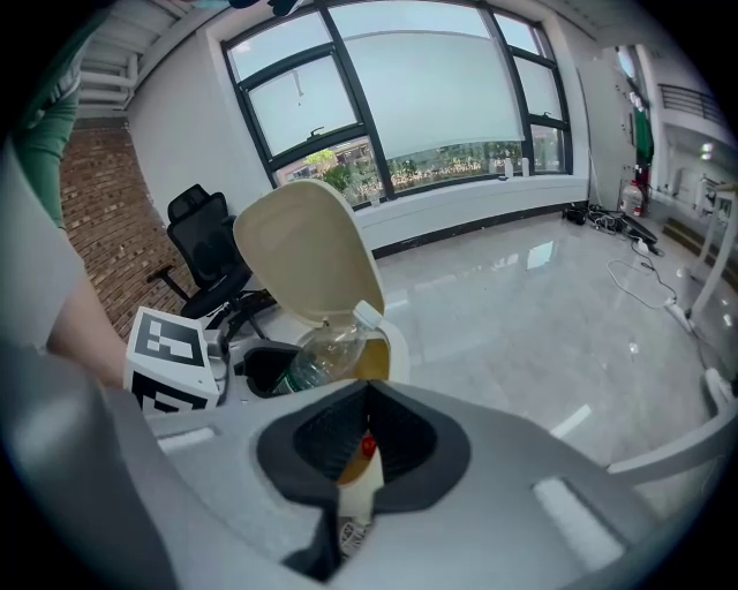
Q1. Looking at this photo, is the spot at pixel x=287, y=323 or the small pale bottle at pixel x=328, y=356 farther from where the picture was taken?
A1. The more distant is the spot at pixel x=287, y=323.

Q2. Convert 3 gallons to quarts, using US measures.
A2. 12 quarts

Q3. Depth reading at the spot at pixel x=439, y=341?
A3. Its depth is about 68 cm.

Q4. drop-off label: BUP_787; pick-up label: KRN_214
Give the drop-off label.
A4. BUP_787

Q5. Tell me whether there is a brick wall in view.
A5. Yes, a brick wall is visible on the left side.

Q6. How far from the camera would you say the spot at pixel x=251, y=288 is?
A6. About 128 cm.

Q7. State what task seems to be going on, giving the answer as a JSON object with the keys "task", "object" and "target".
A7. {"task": "throwing away a bottle", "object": "clear plastic bottle", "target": "open beige bin"}

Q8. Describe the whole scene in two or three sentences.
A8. A fisheye view shows a bright room with a large dark-framed window, white walls and a glossy pale floor. A grey gripper with black pads fills the foreground, with a clear plastic bottle and an open beige-lidded bin just beyond it. A black office chair stands to the left, and cables lie on the floor to the right.

